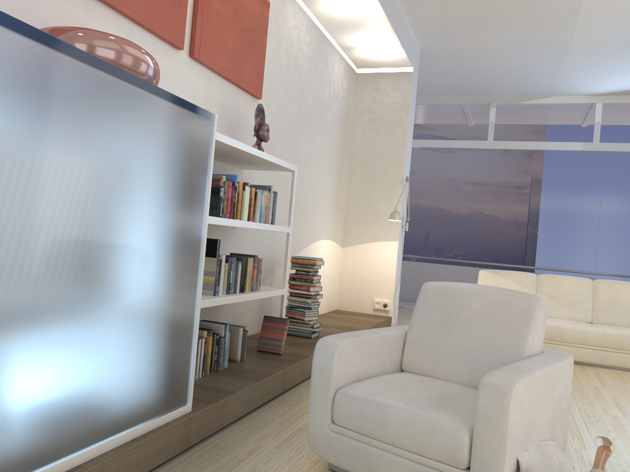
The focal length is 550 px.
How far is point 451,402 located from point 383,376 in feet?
1.42

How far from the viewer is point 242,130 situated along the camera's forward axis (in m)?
4.22

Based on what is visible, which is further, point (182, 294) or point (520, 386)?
point (182, 294)

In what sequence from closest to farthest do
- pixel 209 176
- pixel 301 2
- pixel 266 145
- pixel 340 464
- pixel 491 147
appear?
pixel 340 464 < pixel 209 176 < pixel 266 145 < pixel 301 2 < pixel 491 147

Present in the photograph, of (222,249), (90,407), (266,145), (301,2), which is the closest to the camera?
(90,407)

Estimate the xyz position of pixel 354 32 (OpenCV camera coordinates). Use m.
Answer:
(0.42, -2.15, 5.77)

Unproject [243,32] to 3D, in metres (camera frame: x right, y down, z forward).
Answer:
(-0.53, -1.51, 4.04)

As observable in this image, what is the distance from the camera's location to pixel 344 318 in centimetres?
614

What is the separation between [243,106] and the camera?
4.21 m

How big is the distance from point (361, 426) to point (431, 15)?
5022 millimetres

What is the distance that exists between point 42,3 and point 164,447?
2.01 metres

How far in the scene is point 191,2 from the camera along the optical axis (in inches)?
136

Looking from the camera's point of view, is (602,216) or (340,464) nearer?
(340,464)

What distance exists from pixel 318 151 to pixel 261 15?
182cm

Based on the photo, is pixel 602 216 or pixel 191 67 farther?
pixel 602 216

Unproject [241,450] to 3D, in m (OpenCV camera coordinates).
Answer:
(-0.34, 1.01, 2.55)

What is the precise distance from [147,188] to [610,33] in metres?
5.92

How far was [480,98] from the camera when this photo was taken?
29.2ft

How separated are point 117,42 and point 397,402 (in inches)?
70.5

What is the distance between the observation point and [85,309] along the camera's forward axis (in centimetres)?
186

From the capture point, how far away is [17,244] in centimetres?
159

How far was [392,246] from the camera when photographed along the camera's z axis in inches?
264

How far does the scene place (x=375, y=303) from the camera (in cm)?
671
